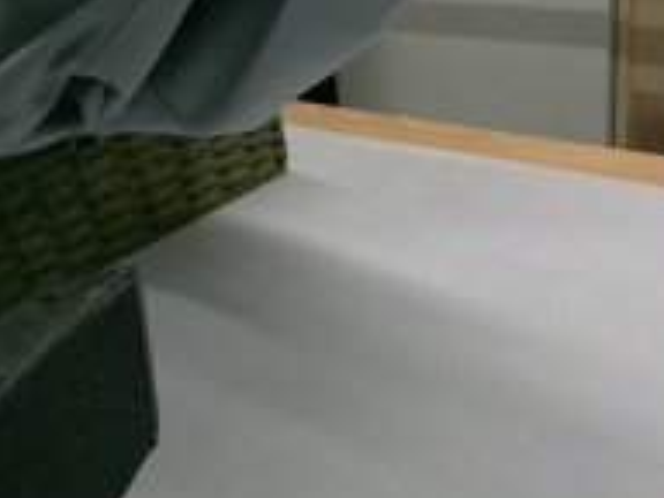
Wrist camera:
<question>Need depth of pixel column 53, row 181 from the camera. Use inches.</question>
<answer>The camera is 16.1 in from pixel column 53, row 181.</answer>
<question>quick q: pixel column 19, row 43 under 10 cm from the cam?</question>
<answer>No.</answer>
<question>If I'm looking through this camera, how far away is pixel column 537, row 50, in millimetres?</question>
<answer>Maybe 1503 mm.</answer>
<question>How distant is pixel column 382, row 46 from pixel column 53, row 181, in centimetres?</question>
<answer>About 139.6 cm.</answer>
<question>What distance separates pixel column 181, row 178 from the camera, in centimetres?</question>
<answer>Its depth is about 46.4 cm.</answer>
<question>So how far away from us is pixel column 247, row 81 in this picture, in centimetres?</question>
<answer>29.7 cm, roughly.</answer>
